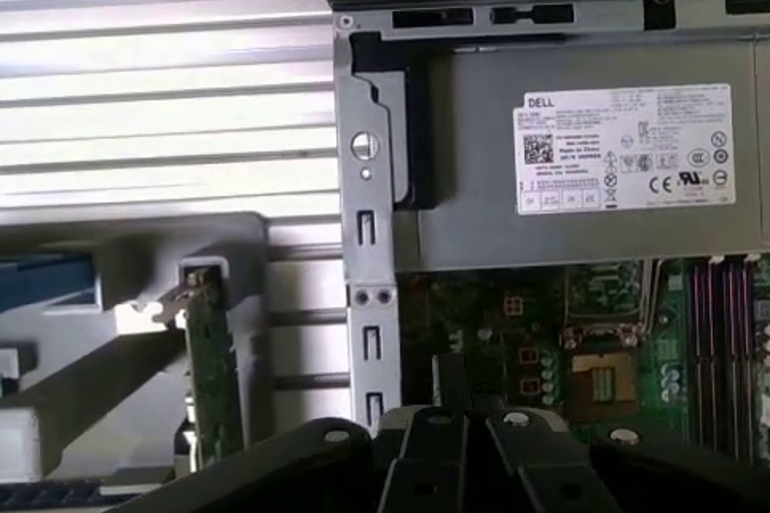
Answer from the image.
How long is the white label @ (648, 145) in reality (millimeters)?
around 77 millimetres
I need the width of the white label @ (648, 145). Measure in millimeters.
My estimate is 42 millimetres.
What's the z-distance of the white label @ (648, 145) from the camera (millimeters)?
221 millimetres from the camera.
